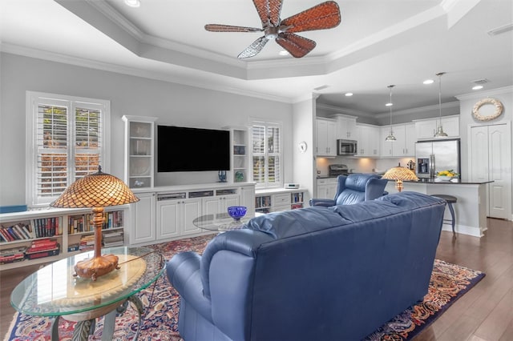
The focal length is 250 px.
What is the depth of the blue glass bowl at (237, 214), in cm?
287.1
